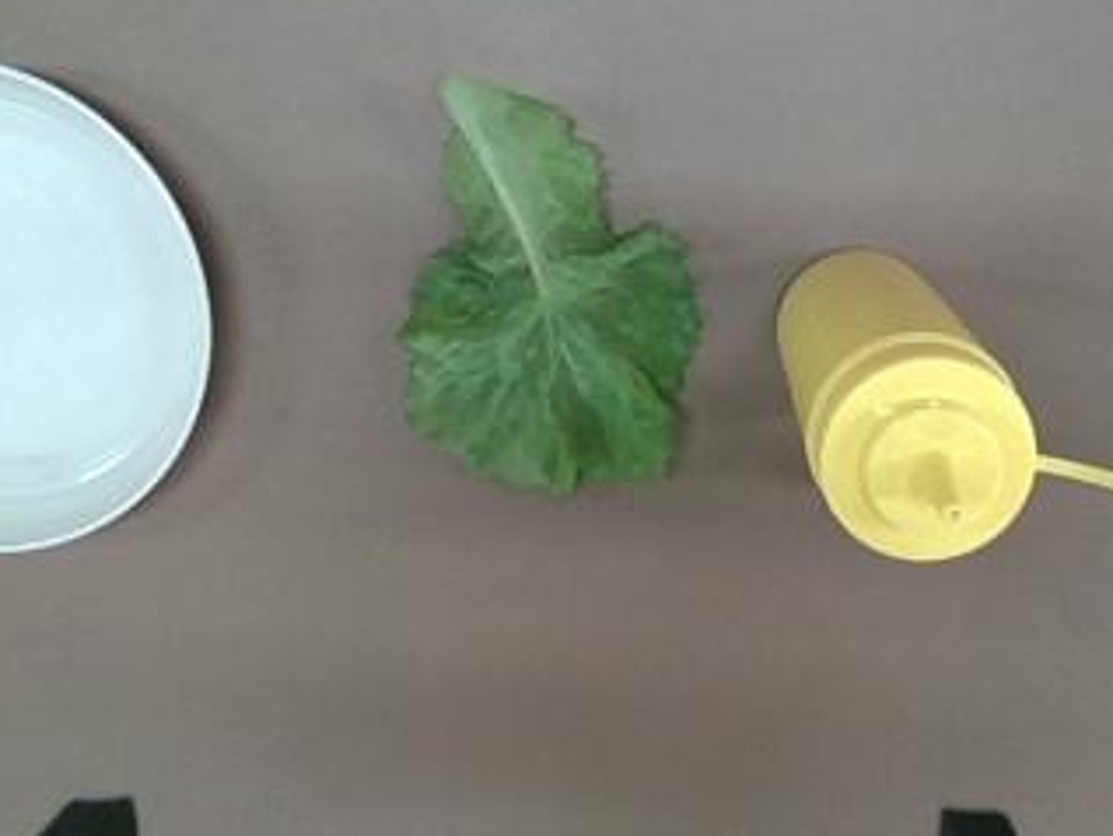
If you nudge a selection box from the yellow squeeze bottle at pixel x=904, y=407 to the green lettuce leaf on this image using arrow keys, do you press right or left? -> Left
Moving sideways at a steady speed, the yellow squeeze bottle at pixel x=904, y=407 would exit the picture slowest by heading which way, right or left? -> Left
